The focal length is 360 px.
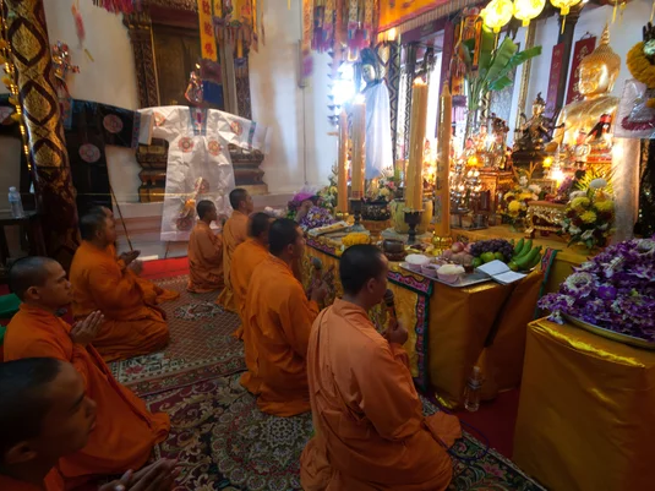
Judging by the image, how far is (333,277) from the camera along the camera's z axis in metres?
3.44

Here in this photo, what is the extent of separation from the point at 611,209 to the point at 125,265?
4.19 m

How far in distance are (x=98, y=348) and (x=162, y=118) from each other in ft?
15.7

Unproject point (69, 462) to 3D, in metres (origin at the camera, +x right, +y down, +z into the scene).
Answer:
(-1.40, 1.18, 2.00)

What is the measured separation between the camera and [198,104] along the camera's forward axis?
7.19 meters

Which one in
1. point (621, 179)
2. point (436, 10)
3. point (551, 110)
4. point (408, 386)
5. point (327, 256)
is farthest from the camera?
point (551, 110)

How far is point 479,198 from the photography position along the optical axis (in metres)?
3.39

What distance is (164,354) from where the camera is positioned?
3.47m

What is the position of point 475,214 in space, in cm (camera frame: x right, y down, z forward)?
(139, -29, 336)

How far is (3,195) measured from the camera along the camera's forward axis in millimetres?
5883

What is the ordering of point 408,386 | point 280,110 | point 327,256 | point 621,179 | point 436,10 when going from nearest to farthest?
1. point 408,386
2. point 621,179
3. point 327,256
4. point 436,10
5. point 280,110

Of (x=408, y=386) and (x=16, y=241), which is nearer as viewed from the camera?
(x=408, y=386)

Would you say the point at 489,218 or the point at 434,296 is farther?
the point at 489,218

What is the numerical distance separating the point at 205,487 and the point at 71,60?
7145mm

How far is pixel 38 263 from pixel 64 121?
5137mm

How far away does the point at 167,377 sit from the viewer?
306 cm

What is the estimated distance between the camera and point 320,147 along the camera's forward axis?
9008 millimetres

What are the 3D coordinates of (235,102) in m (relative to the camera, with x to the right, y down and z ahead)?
(-1.96, -3.07, 7.80)

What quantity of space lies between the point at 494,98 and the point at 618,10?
2.03m

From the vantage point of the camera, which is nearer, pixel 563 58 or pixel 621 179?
pixel 621 179

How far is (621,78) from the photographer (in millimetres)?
5098

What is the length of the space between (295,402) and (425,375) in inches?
37.3

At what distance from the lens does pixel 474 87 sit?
174 inches
